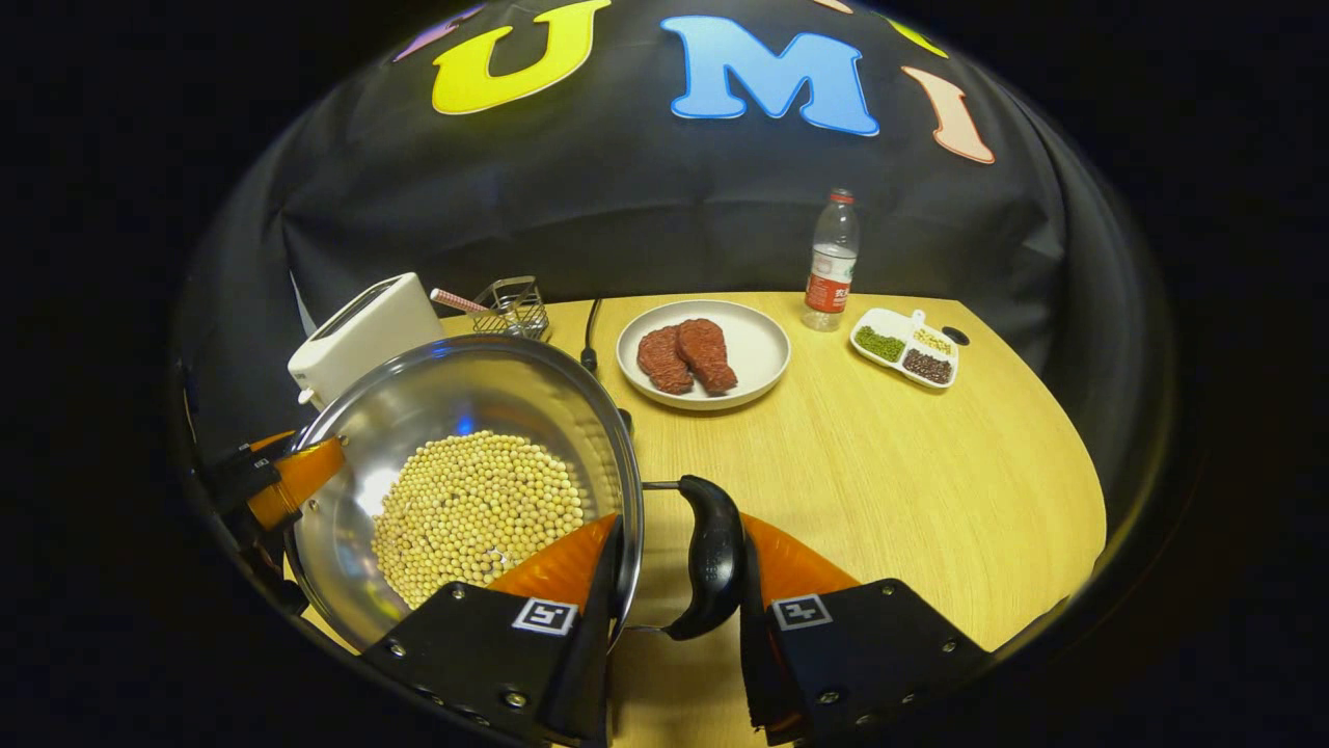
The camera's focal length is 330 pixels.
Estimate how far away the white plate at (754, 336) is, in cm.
39.5
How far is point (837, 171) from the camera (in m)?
0.382
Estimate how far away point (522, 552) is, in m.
0.158
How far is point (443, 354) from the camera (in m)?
0.206
